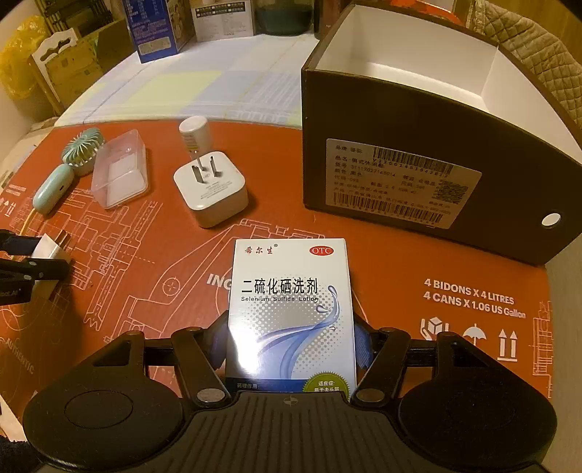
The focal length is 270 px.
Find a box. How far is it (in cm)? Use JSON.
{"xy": [290, 312], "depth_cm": 12.1}
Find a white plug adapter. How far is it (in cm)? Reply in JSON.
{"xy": [211, 184], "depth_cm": 20.2}
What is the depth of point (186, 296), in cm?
18.7
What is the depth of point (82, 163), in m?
0.249
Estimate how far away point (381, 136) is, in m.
0.139
